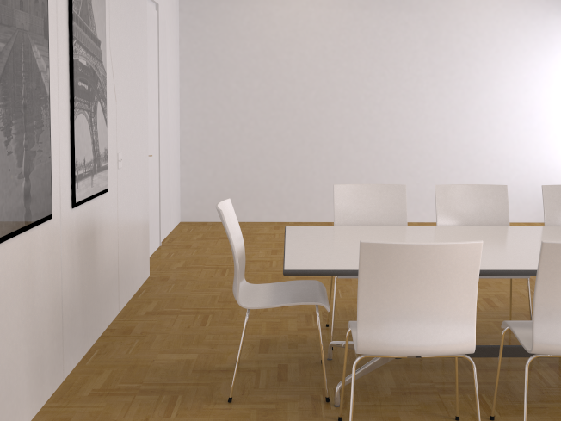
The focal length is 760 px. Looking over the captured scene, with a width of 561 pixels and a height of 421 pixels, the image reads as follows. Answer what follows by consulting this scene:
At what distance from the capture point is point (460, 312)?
302 centimetres

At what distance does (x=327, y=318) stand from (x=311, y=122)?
4591mm

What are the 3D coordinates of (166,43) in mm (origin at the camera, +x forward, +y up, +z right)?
(8198, 1805, -1232)

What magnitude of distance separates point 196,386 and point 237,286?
63 cm

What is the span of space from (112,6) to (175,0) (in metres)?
3.92

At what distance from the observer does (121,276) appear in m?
5.43

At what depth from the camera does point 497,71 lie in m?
9.12

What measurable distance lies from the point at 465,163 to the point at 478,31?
1.61 meters

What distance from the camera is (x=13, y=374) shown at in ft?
11.0

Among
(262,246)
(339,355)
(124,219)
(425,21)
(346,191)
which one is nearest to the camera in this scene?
(339,355)

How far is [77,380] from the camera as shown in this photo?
408 cm

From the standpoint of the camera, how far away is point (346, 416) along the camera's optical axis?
142 inches

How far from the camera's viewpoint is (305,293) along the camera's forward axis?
12.9 ft

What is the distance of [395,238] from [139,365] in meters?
1.58

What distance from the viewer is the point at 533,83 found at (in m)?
9.13

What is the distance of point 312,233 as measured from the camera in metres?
4.28

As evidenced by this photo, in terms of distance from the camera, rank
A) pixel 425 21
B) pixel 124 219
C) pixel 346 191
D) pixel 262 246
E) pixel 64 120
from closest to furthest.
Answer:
1. pixel 64 120
2. pixel 346 191
3. pixel 124 219
4. pixel 262 246
5. pixel 425 21

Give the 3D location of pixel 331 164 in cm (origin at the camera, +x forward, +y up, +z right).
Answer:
(931, 56, 63)

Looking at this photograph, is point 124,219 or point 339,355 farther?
point 124,219

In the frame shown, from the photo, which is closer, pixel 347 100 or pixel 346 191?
pixel 346 191

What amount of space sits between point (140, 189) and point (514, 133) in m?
5.14

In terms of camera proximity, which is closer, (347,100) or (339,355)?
(339,355)

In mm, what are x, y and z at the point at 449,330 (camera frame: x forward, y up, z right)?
(3019, -470, 667)
